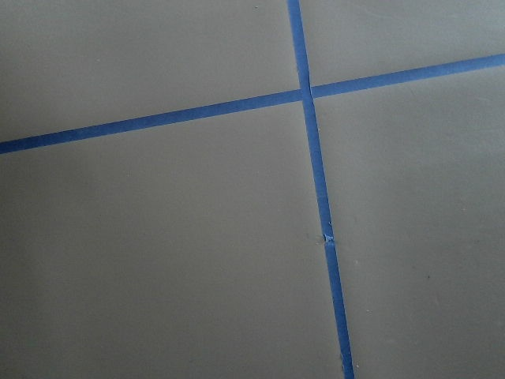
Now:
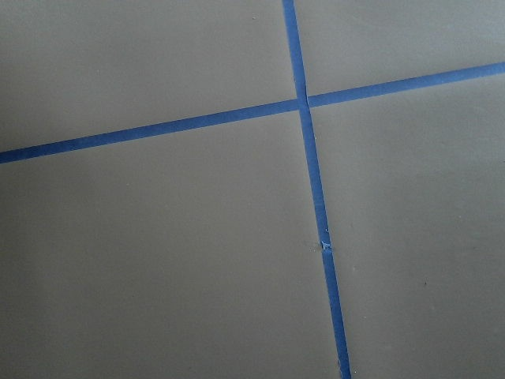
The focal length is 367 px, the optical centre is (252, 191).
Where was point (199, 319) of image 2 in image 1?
[200, 312]
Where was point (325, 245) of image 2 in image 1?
[328, 237]
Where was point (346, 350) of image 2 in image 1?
[348, 344]
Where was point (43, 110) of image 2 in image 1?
[41, 99]
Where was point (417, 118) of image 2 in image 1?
[422, 110]
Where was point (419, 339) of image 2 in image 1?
[422, 333]
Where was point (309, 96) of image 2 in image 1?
[312, 87]
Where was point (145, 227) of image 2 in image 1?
[146, 219]
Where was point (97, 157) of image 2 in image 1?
[97, 148]
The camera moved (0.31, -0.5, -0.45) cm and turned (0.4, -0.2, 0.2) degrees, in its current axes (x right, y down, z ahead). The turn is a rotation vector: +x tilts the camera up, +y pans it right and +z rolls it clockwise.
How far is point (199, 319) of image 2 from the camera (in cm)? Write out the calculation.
Same point in image 1: (200, 312)
Lens distortion: small
With the camera's turn undone = (200, 312) rotated by (-0.4, 0.2, -0.2) degrees = (202, 315)
Parallax in y = 315 - 319 = -4 px, too small to triangulate
Depth ≈ 35.1 cm
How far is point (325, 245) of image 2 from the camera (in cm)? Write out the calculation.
Same point in image 1: (328, 237)
Lens distortion: small
With the camera's turn undone = (328, 237) rotated by (-0.4, 0.2, -0.2) degrees = (330, 239)
Parallax in y = 239 - 245 = -6 px, too small to triangulate
Depth ≈ 34.3 cm
